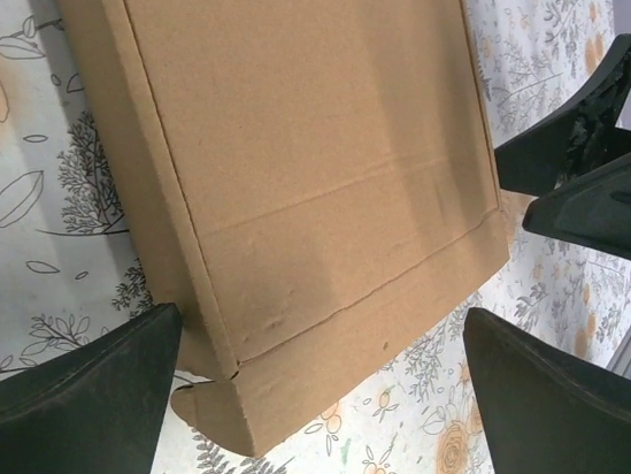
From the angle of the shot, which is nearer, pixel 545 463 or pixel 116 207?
pixel 545 463

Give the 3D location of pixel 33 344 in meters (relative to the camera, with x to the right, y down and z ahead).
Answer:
(-0.081, 0.031, 0.144)

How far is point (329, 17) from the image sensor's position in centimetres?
18.7

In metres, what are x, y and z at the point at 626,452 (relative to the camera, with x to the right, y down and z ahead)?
(0.044, 0.031, 0.067)

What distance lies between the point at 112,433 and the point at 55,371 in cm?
1.9

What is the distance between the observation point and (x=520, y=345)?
0.351 feet

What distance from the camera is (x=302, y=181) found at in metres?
0.17

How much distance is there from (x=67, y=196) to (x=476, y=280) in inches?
7.62

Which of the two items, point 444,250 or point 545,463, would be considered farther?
point 444,250

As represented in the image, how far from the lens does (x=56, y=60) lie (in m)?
0.15

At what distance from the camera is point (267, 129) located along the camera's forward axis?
162 mm

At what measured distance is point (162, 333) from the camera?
0.13 meters

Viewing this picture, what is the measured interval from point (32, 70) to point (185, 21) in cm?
4.7

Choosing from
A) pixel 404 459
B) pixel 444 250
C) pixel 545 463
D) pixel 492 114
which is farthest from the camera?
pixel 492 114

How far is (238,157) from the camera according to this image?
153mm

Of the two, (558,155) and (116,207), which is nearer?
(116,207)

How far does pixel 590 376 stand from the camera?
8.9 cm

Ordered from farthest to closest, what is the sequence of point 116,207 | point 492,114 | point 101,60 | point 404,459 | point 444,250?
point 492,114
point 404,459
point 444,250
point 116,207
point 101,60

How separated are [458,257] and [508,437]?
14.1 centimetres

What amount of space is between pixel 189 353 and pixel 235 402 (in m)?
0.02

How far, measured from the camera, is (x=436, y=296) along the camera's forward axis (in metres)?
0.23

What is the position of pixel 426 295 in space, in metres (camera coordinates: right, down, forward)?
(0.051, 0.026, 0.222)

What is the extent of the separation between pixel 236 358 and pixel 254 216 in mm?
44
